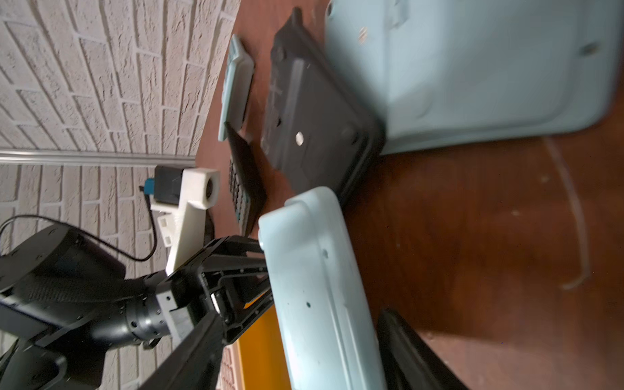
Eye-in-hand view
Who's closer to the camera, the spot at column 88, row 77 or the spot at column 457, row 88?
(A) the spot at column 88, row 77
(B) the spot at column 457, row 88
(B) the spot at column 457, row 88
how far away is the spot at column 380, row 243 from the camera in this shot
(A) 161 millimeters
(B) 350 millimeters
(A) 161 millimeters
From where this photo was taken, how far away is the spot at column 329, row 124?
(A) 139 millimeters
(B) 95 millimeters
(A) 139 millimeters
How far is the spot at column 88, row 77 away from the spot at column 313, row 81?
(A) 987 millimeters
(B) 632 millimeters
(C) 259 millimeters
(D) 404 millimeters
(B) 632 millimeters
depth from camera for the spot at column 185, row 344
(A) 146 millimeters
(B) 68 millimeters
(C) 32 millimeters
(B) 68 millimeters
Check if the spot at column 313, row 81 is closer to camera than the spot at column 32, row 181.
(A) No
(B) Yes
(B) Yes
